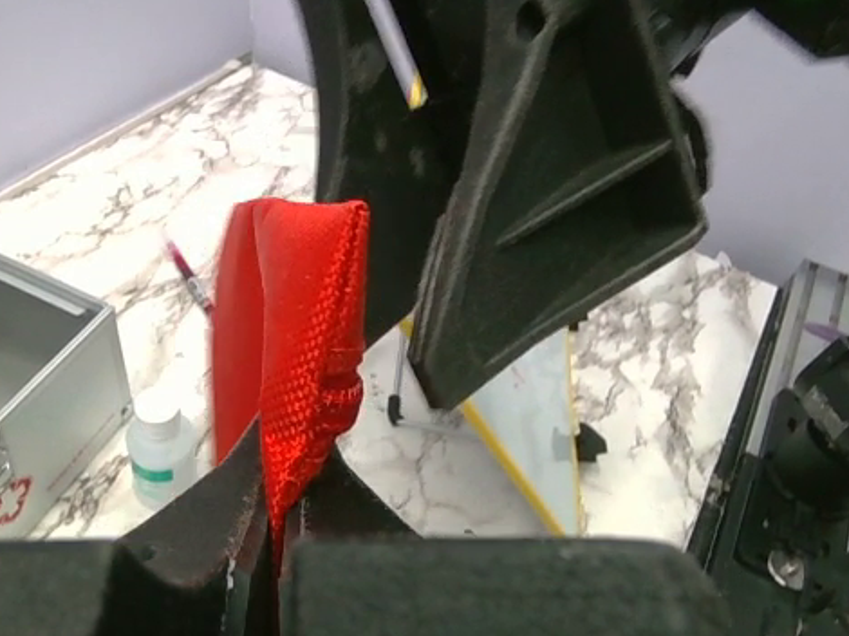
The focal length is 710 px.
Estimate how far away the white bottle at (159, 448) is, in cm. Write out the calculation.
Physical span ≈ 4.5 cm
Endpoints: (127, 448), (195, 448)
Span in pixels = 195 - 127 = 68 px
Depth = focal length × physical span / span in pixels = 710 × 4.5 / 68 = 47.0 cm
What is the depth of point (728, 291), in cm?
73.1
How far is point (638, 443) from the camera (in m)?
0.587
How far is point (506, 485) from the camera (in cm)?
54.8
